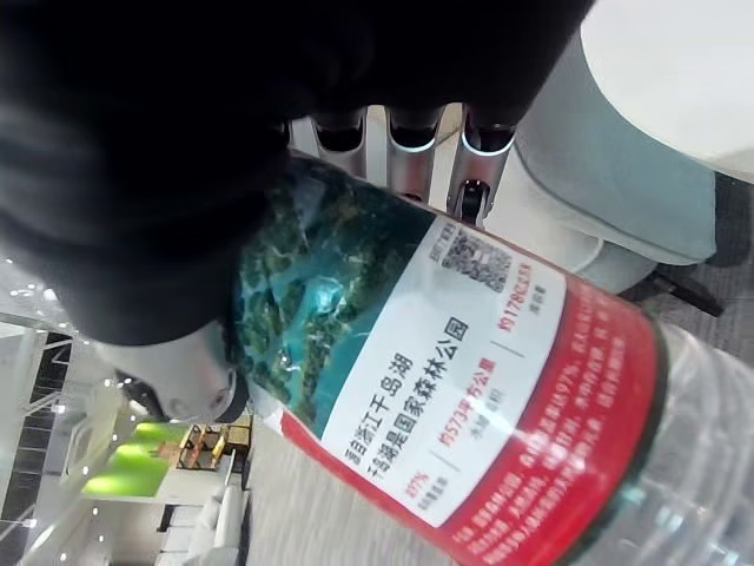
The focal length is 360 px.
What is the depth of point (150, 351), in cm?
6.8
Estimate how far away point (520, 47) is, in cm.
6.2
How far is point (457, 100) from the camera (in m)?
0.07
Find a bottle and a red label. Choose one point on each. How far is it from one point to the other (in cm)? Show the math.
Bottle: pixel (507, 406), depth ≈ 6.3 cm
Red label: pixel (563, 462), depth ≈ 6.1 cm
Offset across the image ≈ 1.3 cm
Depth offset = 6.3 - 6.1 = 0.2 cm
Straight-line distance = √(offset across the image² + depth offset²) = √(1.3² + 0.2²) = 1.3 cm
